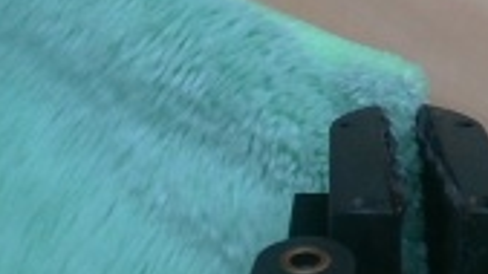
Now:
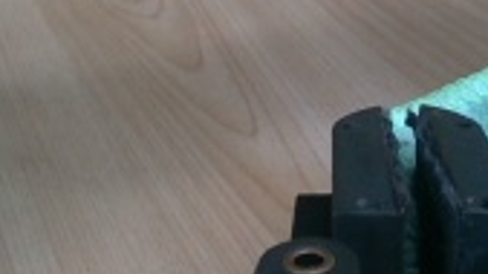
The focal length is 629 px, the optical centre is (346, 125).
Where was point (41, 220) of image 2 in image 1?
out of view
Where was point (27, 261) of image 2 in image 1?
out of view
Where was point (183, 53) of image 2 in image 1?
out of view
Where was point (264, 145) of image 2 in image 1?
out of view
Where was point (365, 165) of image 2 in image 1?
on the gripper
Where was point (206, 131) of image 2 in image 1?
out of view
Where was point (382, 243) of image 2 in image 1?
on the gripper
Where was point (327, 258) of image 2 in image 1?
on the gripper
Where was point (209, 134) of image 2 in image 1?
out of view
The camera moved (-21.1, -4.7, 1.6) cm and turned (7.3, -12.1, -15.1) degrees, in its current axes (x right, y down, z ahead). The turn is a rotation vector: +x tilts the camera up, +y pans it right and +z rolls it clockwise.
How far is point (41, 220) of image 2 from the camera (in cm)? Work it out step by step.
Same point in image 1: out of view, so can't triangulate
Depth by eye: about 18.5 cm
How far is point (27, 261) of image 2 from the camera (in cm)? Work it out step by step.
Same point in image 1: out of view, so can't triangulate
Depth by eye: about 17.6 cm
